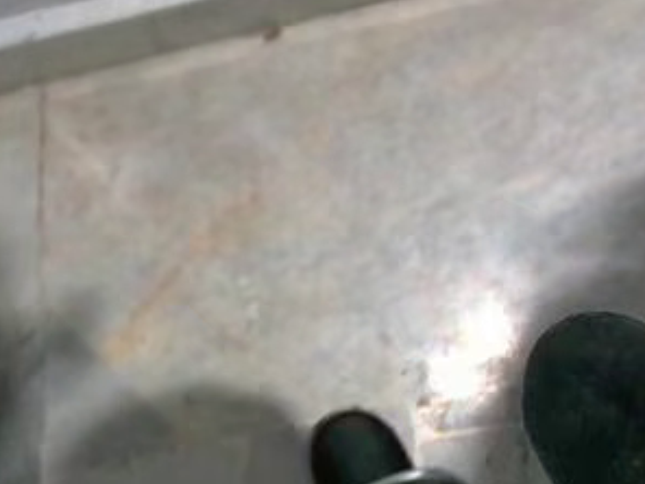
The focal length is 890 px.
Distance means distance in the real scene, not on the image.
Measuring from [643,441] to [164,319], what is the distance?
22.99 inches

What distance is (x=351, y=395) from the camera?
2.122ft

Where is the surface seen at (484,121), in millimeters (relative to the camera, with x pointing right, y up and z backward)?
(117, 87, -669)

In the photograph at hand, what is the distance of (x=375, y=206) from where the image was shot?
0.661 m

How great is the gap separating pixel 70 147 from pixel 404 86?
0.833ft

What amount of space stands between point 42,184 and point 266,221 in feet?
0.571

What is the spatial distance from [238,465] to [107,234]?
0.197 m

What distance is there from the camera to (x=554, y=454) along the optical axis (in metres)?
0.102

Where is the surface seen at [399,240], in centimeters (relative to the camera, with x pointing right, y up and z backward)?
(5.5, 0.0, -65.9)

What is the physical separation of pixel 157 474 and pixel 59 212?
0.210 meters

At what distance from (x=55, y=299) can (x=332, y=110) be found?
0.251 metres

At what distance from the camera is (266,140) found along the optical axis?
2.178 ft

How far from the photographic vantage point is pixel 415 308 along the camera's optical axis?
654 millimetres

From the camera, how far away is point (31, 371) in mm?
643

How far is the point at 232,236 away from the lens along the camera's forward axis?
0.656m

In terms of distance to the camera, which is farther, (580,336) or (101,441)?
(101,441)

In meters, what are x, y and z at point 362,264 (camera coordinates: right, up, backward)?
(0.029, -0.017, -0.656)

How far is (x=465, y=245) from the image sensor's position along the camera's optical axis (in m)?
0.659

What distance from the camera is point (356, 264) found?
0.656 m

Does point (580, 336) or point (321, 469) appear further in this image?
point (321, 469)
